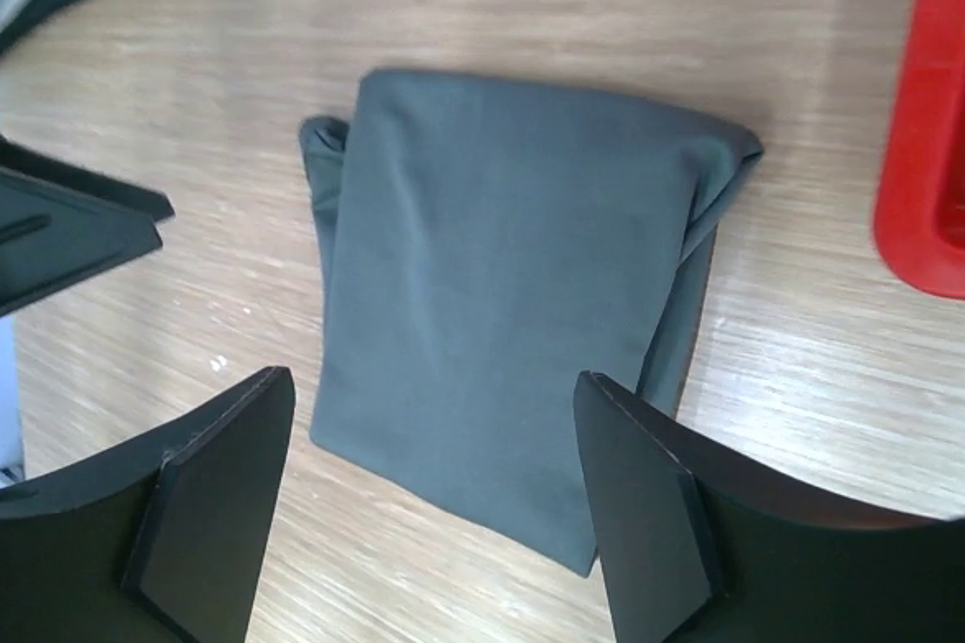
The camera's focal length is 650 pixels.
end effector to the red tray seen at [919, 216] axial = 4.4 centimeters
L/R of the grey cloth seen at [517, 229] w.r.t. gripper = Right
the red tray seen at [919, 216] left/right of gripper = Right
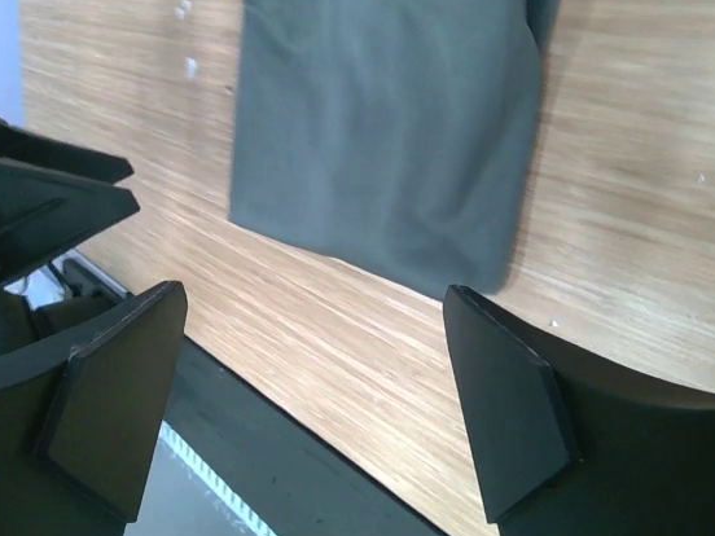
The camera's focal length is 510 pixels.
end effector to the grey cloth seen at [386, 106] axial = 12.0 centimeters
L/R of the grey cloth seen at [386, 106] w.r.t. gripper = Right
